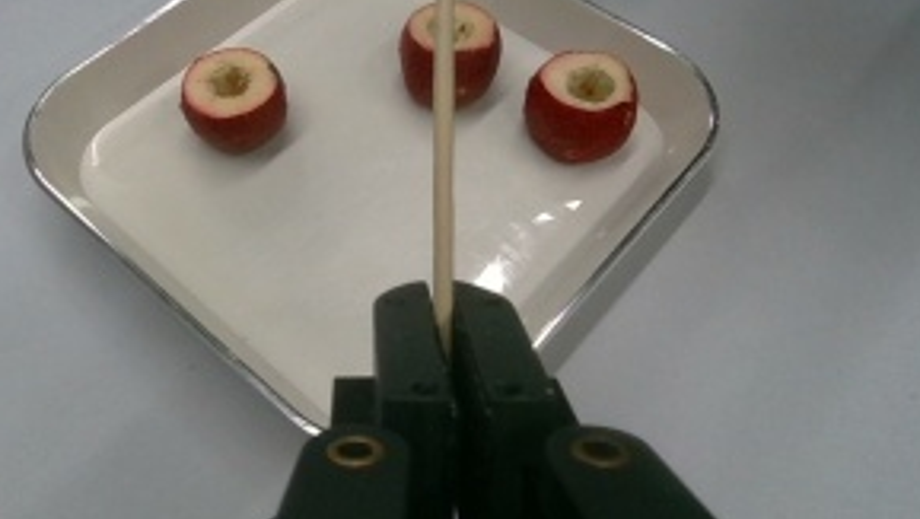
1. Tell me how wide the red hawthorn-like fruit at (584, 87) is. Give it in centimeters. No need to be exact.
It measures about 3 centimeters.
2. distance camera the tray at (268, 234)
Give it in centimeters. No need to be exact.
Depth: 19 centimeters.
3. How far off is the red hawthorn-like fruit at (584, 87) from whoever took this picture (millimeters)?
190 millimeters.
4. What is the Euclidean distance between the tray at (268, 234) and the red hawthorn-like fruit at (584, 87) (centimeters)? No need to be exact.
approx 10 centimeters
